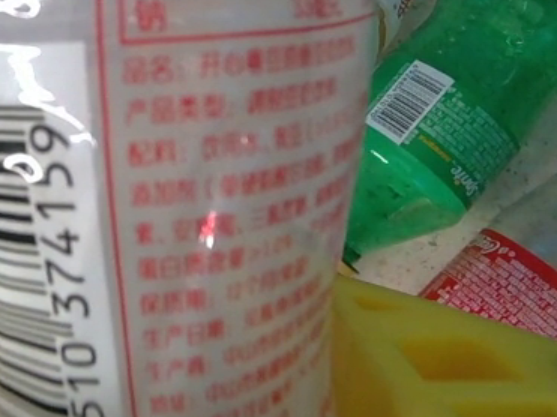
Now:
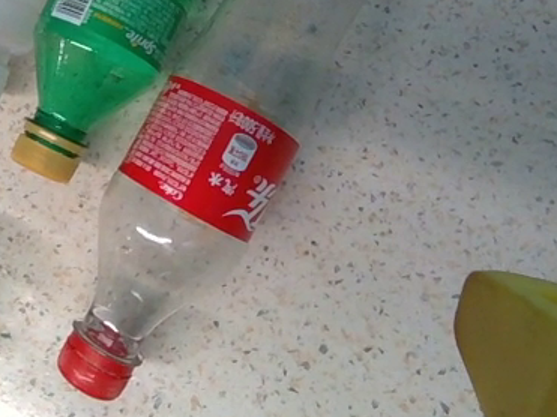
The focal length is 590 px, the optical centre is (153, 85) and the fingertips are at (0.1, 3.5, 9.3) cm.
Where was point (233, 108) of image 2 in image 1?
out of view
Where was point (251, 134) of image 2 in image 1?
out of view
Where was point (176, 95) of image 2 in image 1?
[507, 264]
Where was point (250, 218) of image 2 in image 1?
out of view
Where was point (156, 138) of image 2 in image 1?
[472, 310]
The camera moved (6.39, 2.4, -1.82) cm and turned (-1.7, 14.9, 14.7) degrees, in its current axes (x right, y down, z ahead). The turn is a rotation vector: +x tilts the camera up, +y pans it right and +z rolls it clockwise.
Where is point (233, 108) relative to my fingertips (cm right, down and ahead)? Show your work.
Same point in image 1: out of view, so can't triangulate
Estimated depth ≈ 22.2 cm
Right of the camera = (x - centre x) * depth / focal length = (233 - 153) * 22.2 / 590 = 3.0 cm
Down from the camera = (y - centre y) * depth / focal length = (108 - 85) * 22.2 / 590 = 0.9 cm
From the fingertips = (right, down, depth) - fingertips = (3.0, 0.9, 22.2) - (0.1, 3.5, 9.3) = (2.9, -2.6, 12.9) cm
Would the fingertips close on that exact spot? no
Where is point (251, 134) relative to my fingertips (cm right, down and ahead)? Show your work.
Same point in image 1: out of view, so can't triangulate
Estimated depth ≈ 22.1 cm
Right of the camera = (x - centre x) * depth / focal length = (251 - 153) * 22.1 / 590 = 3.7 cm
Down from the camera = (y - centre y) * depth / focal length = (134 - 85) * 22.1 / 590 = 1.8 cm
From the fingertips = (right, down, depth) - fingertips = (3.7, 1.8, 22.1) - (0.1, 3.5, 9.3) = (3.6, -1.7, 12.8) cm
Would the fingertips close on that exact spot? no
